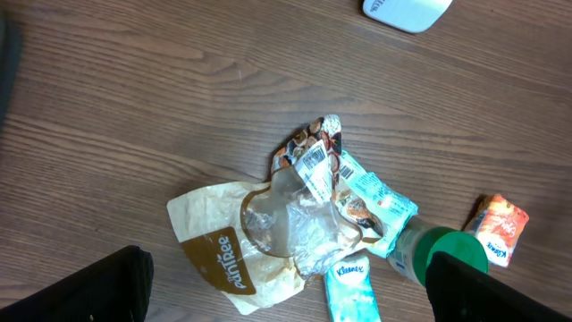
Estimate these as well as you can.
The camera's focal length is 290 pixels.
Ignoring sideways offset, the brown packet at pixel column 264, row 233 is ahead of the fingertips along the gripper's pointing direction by 15 cm.
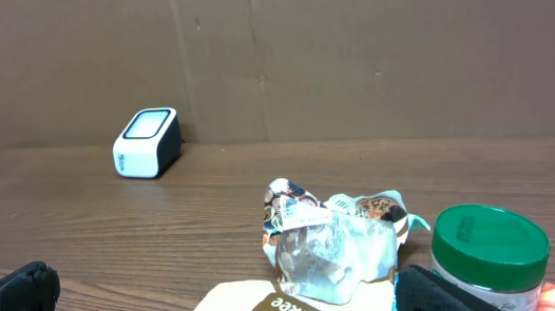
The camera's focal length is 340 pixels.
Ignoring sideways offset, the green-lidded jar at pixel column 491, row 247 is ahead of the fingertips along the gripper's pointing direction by 11 cm.
